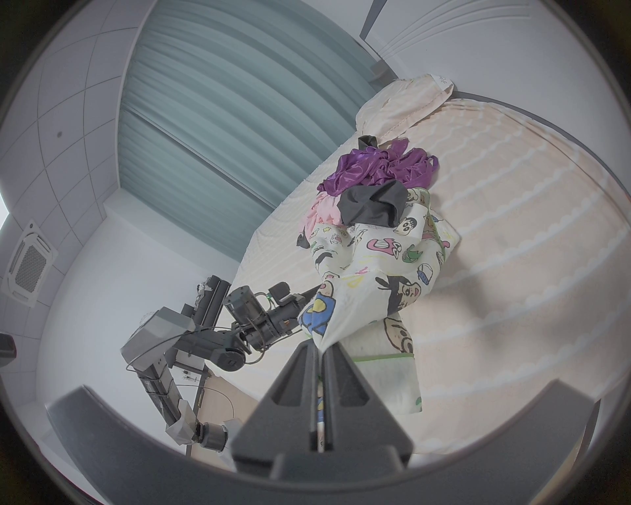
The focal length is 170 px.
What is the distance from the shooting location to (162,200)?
2040 mm

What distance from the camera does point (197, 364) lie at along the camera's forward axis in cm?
204.4

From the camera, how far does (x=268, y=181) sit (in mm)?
1729

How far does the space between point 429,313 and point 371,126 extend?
68.5cm

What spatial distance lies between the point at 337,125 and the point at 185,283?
10.594 ft

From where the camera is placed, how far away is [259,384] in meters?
0.43

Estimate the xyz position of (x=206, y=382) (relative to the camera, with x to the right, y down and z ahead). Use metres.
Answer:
(-1.762, 2.101, 2.045)

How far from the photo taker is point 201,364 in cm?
209.2

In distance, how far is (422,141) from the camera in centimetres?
42.3

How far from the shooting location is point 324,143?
1.37m

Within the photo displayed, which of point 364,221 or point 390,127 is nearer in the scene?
point 364,221

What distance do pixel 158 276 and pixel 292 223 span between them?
113.74 inches

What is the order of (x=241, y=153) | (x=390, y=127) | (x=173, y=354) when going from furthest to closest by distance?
(x=173, y=354) → (x=241, y=153) → (x=390, y=127)

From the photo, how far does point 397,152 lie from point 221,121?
1658mm

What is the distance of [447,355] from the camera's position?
0.17 m

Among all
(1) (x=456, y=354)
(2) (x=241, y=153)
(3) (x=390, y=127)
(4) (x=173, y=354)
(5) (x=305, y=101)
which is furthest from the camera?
(4) (x=173, y=354)

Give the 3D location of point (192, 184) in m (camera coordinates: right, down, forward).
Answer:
(-1.580, -0.876, 1.807)

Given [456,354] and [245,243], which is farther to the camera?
[245,243]

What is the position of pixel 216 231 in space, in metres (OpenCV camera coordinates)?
(-1.567, -0.346, 2.470)

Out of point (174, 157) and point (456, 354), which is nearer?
point (456, 354)

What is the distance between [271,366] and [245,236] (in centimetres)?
231.4

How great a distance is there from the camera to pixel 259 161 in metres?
1.56

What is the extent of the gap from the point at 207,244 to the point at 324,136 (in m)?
2.63
